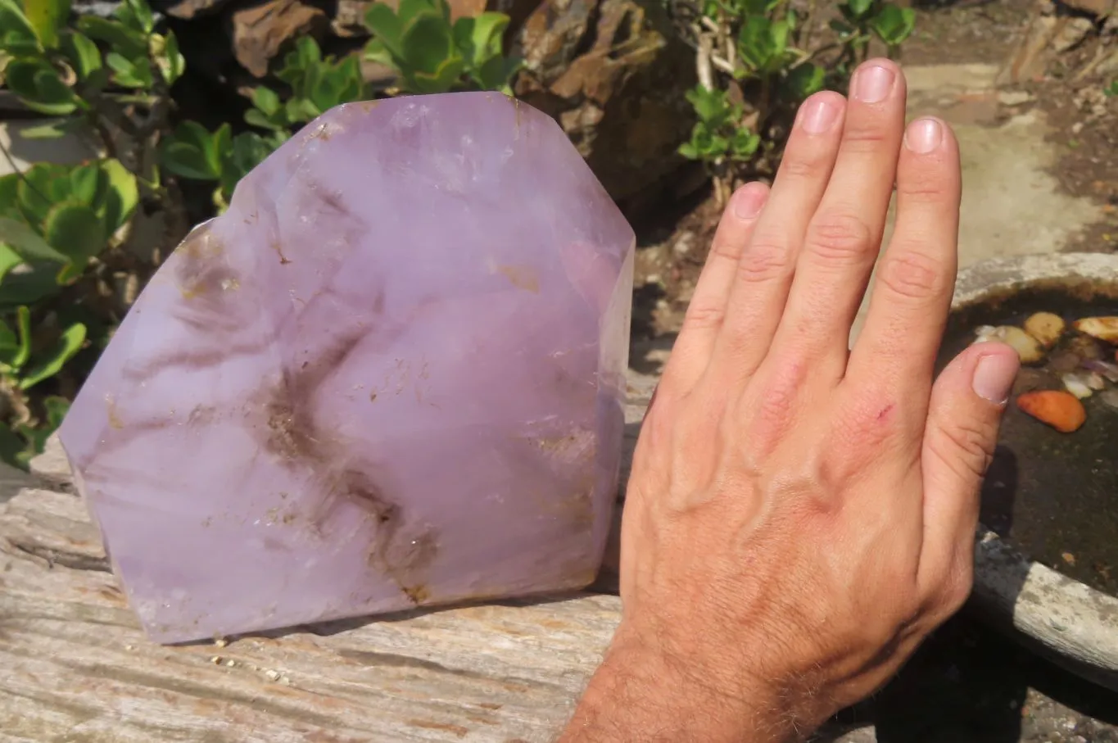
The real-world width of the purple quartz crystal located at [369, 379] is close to 18 cm.
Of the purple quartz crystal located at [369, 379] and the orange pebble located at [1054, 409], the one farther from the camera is the orange pebble.
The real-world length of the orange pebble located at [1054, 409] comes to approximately 3 cm.
